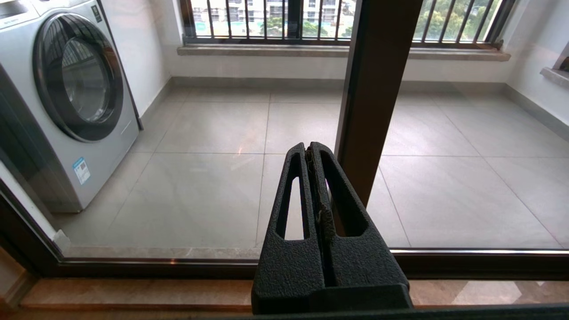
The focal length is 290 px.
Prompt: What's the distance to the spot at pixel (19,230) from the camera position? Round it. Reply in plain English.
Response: 85 centimetres.

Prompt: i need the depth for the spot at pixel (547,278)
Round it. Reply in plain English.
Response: Looks like 91 centimetres.

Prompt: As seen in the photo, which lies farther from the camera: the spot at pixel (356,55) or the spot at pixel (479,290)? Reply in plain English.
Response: Looks like the spot at pixel (479,290).

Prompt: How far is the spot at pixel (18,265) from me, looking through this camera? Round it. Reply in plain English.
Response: About 89 centimetres from the camera.

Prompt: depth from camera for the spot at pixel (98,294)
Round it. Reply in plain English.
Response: I'd say 91 centimetres.

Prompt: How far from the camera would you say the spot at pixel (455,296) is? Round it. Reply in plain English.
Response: I'd say 88 centimetres.

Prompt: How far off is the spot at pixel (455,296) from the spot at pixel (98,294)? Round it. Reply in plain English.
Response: roughly 113 centimetres

